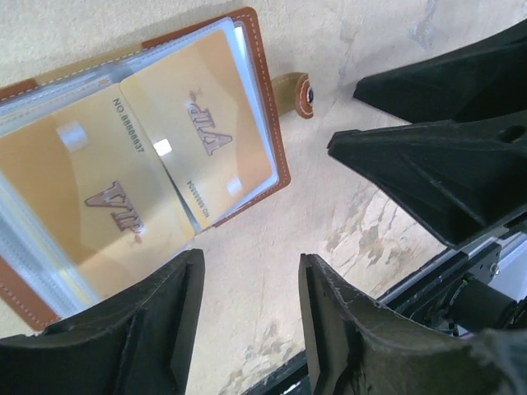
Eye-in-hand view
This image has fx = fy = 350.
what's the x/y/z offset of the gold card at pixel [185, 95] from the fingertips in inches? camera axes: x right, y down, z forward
-1.2, -2.8, 0.4
